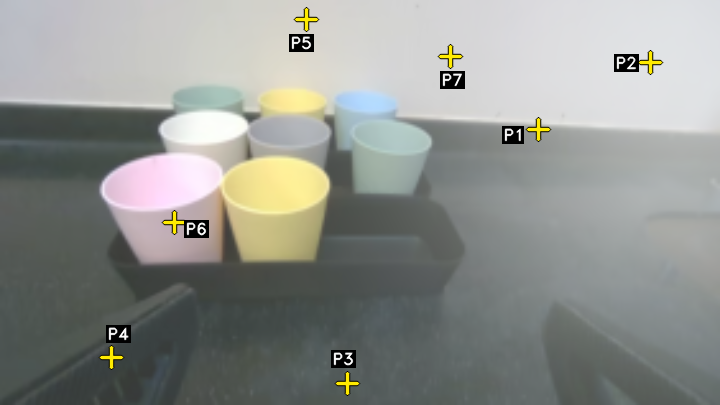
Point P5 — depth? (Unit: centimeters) Approximately 41.6cm.
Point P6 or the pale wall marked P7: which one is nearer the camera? Point P6.
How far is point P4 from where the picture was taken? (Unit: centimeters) Approximately 6.6cm.
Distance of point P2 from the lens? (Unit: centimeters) Approximately 49.3cm.
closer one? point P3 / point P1 Point P3.
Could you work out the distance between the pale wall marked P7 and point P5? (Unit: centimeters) Approximately 18.2cm.
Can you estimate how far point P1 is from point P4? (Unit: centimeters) Approximately 56.0cm.
